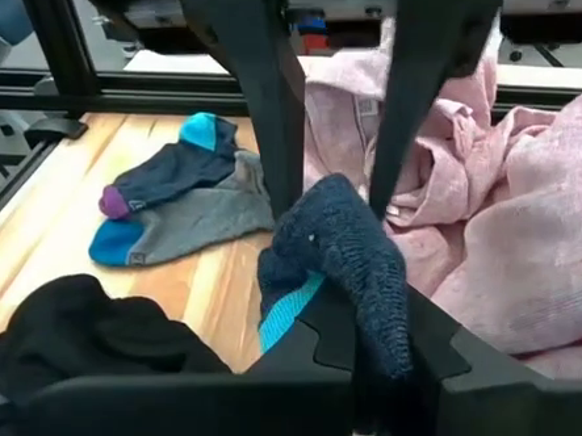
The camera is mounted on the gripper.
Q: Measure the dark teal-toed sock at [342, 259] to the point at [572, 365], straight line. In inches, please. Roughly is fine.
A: 4 inches
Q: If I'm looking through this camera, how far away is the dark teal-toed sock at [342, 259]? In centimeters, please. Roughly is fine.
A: 9 centimeters
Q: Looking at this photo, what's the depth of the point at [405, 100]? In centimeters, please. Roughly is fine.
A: 13 centimeters
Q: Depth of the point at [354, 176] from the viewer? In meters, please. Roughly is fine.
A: 0.36 meters
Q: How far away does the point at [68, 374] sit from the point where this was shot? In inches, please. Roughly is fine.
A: 7 inches
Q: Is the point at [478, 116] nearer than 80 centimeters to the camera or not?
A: Yes
